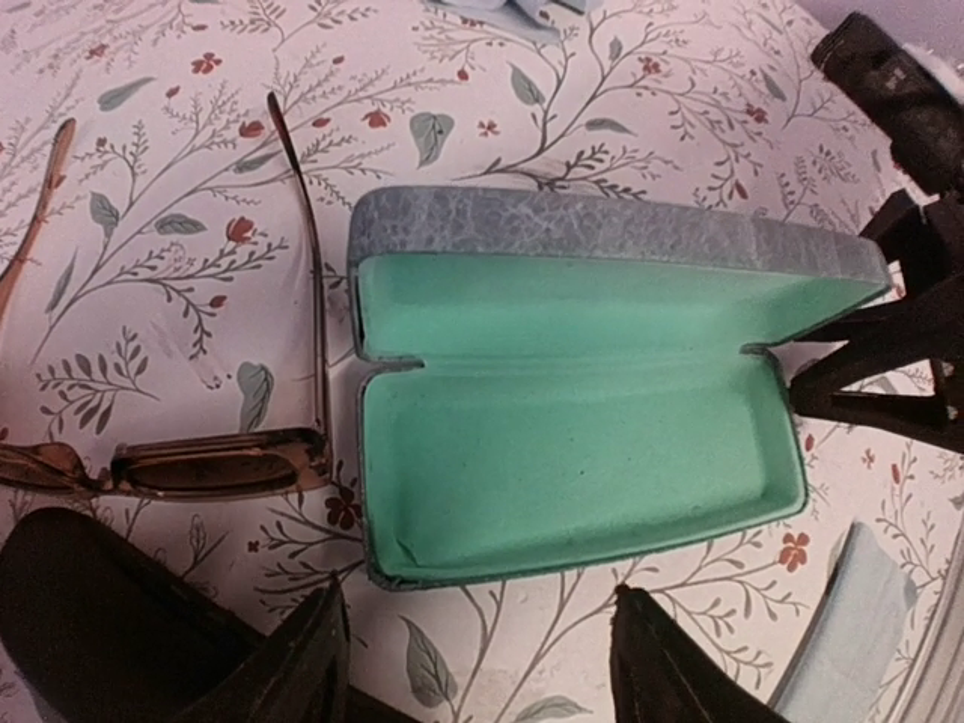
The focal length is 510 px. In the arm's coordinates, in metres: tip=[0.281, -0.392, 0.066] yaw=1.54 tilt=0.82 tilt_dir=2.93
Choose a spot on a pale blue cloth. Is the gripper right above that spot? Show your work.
Pale blue cloth: pixel (832, 689)
Spot straight below the gripper: (444, 588)
Offset right in the picture: about 0.170 m
Offset up in the picture: about -0.068 m
Picture right, in the arm's axes = (cos(yaw), sin(yaw)) = (cos(1.54), sin(1.54)) = (0.031, 1.000)
Picture up, in the arm's axes = (-sin(yaw), cos(yaw)) = (-1.000, 0.031)
Move = offset right * picture right + offset up * picture up = 0.170 * (0.031, 1.000) + (-0.068) * (-1.000, 0.031) = (0.073, 0.168) m
Goal = tip + move = (0.281, -0.392) + (0.073, 0.168) = (0.354, -0.224) m
Distance to move = sqrt(0.073^2 + 0.168^2) = 0.183 m
Lined up (within 0.02 m)? 0.183 >= 0.02, so no
